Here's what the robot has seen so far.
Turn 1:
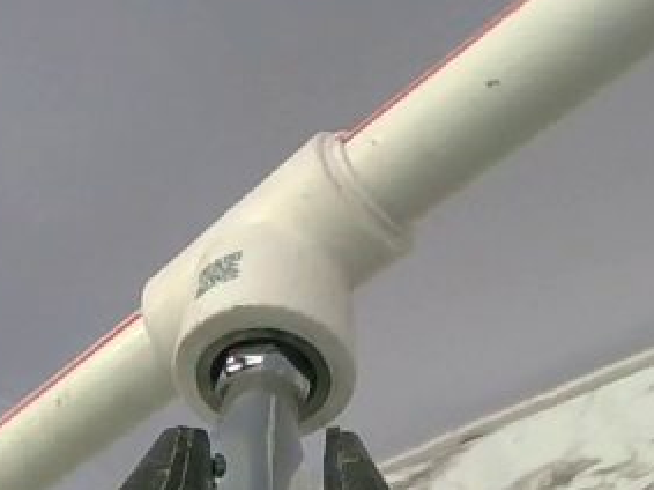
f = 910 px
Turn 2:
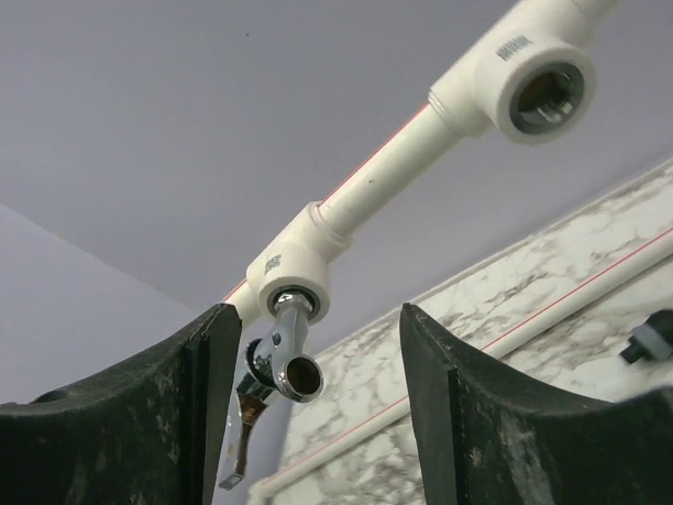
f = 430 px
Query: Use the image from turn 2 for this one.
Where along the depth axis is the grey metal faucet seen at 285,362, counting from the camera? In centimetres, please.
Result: About 18.4 centimetres
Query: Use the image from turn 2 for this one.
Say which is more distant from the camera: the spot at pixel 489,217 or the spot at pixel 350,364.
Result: The spot at pixel 350,364
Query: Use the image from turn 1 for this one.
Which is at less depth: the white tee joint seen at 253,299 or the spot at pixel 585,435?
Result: The white tee joint seen at 253,299
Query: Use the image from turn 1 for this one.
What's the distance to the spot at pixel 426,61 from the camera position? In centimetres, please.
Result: About 57.3 centimetres
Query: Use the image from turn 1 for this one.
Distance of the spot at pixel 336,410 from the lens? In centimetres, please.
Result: About 18.2 centimetres
